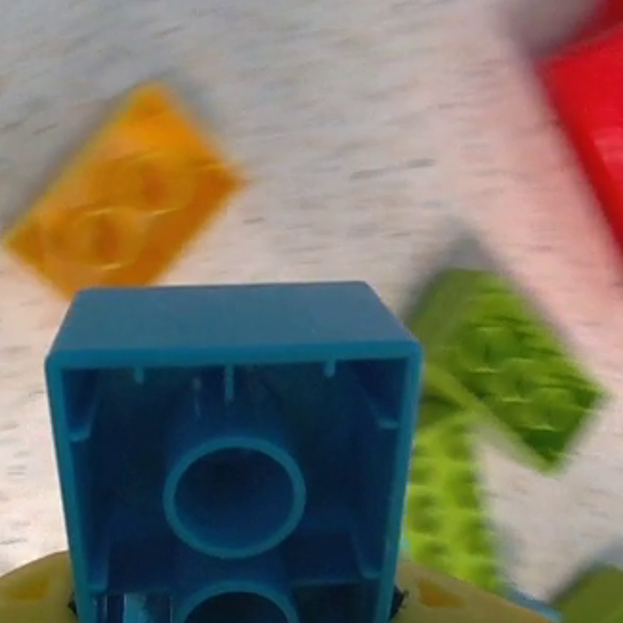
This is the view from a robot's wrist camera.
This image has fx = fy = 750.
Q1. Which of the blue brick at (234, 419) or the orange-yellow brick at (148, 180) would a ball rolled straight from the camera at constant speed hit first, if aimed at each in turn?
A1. The blue brick

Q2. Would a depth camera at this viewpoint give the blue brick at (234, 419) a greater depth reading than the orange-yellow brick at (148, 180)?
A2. No

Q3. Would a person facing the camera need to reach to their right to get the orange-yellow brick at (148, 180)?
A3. Yes

